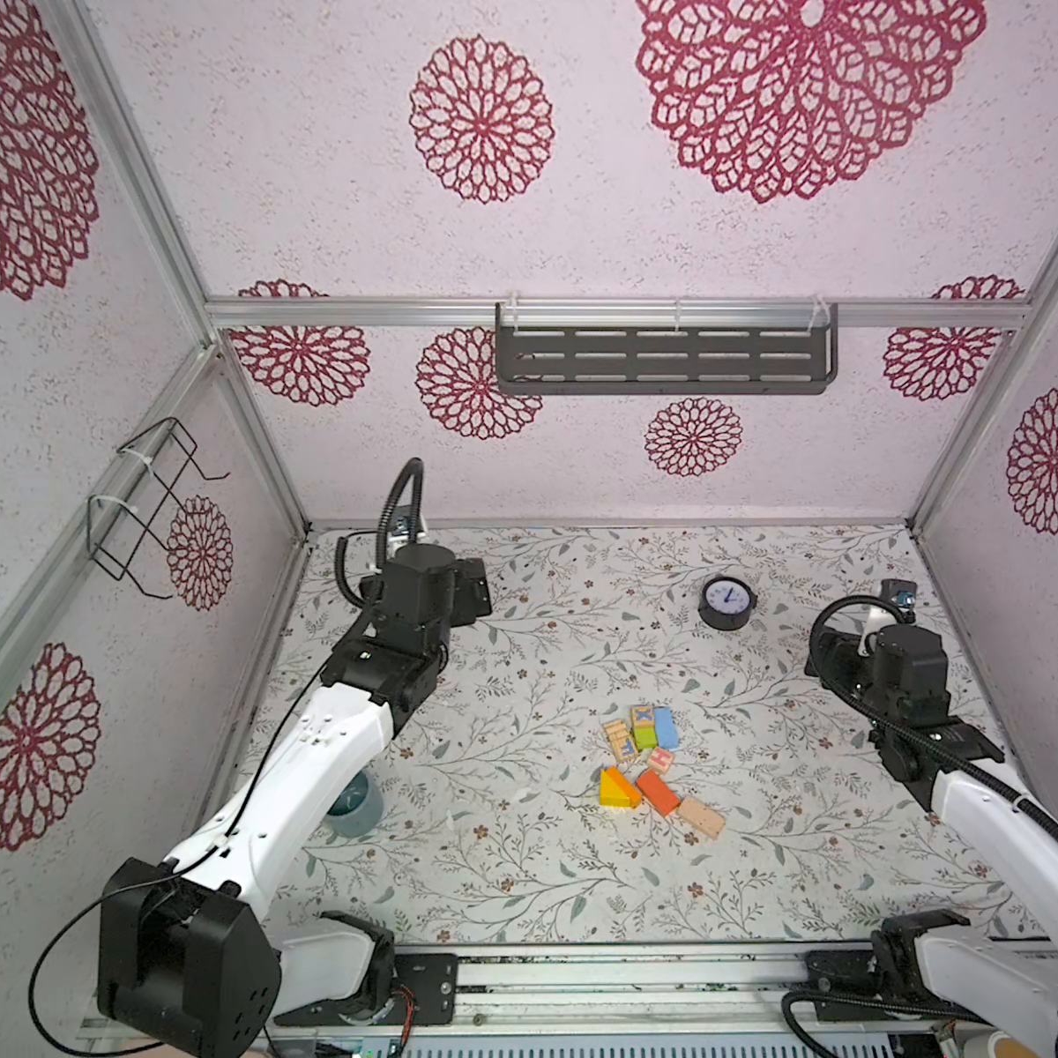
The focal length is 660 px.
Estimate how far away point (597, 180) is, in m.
0.828
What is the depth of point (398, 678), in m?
0.559
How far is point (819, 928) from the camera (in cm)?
80.2
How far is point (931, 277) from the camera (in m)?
0.931
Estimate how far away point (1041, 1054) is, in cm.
50.2
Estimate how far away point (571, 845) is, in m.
0.863
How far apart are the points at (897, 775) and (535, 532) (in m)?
0.782
